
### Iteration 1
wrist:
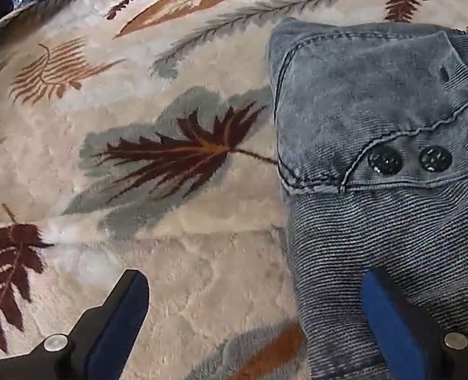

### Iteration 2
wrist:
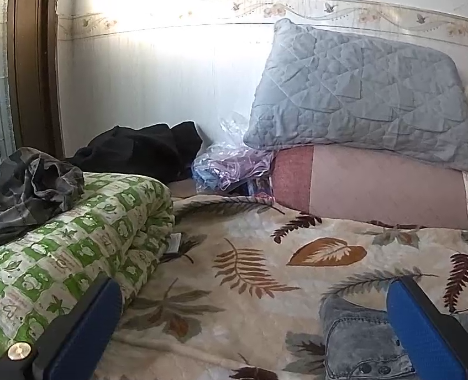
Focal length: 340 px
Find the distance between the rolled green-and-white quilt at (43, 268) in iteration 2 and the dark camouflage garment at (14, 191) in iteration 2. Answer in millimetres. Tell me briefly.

Around 188 mm.

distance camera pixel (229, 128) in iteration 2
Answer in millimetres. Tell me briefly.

Estimated at 1098 mm.

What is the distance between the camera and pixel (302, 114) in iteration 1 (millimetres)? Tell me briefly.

It's about 158 mm away.

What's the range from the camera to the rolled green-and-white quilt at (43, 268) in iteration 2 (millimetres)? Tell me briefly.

350 mm.

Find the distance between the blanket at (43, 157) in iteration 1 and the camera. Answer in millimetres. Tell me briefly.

Depth: 244 mm.

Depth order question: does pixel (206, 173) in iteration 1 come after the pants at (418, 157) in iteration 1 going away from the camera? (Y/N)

Y.

